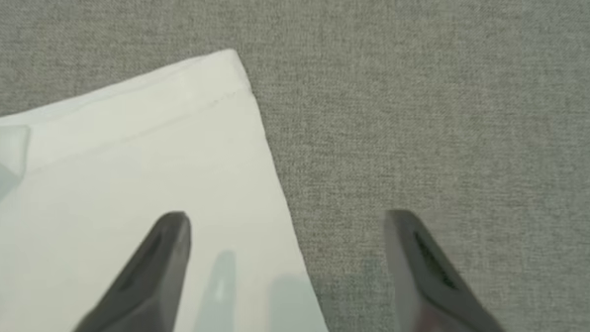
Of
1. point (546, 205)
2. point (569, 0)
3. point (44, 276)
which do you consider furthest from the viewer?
point (569, 0)

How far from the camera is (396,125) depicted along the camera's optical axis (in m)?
0.184

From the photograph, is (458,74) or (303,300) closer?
(303,300)

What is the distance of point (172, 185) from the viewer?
0.548 ft

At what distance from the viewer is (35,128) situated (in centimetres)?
16.8

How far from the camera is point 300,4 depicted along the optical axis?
198mm

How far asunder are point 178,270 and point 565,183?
15.2 cm

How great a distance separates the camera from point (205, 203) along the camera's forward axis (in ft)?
0.546

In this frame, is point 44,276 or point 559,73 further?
point 559,73

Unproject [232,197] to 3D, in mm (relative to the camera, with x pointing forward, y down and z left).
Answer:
(168, 11, 22)

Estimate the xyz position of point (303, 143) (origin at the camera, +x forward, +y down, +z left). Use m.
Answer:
(0.179, -0.008, -0.003)

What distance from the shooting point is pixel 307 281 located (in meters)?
0.161

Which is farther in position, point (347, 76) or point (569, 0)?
point (569, 0)

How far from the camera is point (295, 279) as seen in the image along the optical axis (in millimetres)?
161

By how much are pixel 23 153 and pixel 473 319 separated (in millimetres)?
150

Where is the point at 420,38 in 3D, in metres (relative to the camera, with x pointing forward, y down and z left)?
(0.197, -0.050, -0.049)

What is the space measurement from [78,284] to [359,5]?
0.148 meters

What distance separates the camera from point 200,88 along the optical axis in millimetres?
178

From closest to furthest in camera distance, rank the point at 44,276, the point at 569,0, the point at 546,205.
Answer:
the point at 44,276, the point at 546,205, the point at 569,0

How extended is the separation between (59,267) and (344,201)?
0.098 m

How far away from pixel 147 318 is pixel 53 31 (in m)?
0.146

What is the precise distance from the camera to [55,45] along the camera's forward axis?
0.596 ft

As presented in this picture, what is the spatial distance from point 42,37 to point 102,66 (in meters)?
0.027
